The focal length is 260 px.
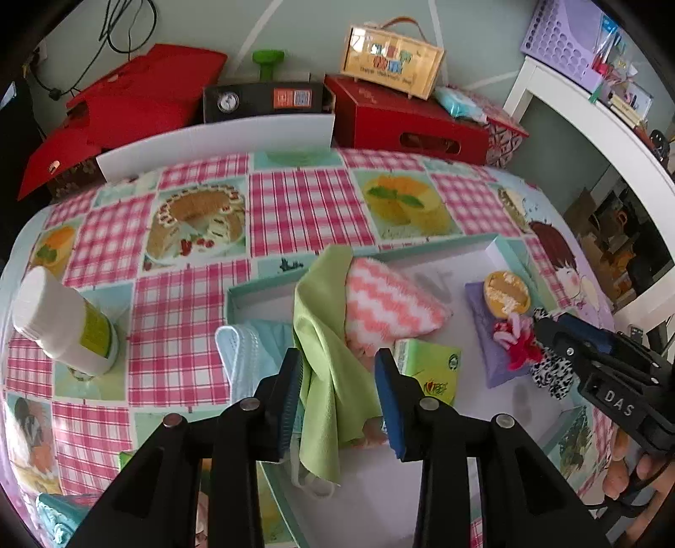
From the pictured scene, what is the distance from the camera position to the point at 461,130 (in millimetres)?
413

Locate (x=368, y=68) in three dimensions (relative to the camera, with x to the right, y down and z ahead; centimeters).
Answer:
(6.7, -46.5, 39.2)

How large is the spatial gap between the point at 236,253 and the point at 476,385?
0.244 metres

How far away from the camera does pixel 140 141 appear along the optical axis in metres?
0.258

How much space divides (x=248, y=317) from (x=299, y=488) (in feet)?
0.435

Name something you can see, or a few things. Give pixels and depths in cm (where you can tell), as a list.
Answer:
- checked tablecloth (295,202): 26.3 cm
- green cloth (329,380): 13.9 cm
- pink zigzag towel (388,304): 16.0 cm
- white bottle (63,325)

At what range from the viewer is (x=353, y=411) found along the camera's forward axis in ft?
0.465

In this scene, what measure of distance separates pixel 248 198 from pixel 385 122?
0.289m

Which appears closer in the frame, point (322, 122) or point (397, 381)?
point (397, 381)

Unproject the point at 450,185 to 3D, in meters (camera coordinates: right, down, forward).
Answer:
(0.164, -0.151, 0.327)

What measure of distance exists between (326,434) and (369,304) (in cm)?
8.3

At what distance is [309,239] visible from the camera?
9.50 inches

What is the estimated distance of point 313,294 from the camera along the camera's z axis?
0.515 feet

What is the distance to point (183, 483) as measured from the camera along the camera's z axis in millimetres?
44

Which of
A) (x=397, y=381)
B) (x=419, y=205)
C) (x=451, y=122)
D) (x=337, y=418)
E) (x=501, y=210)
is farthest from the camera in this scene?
(x=451, y=122)

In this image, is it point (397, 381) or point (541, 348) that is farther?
point (541, 348)

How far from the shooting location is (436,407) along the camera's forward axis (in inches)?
2.89

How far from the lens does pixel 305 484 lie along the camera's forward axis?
0.454ft
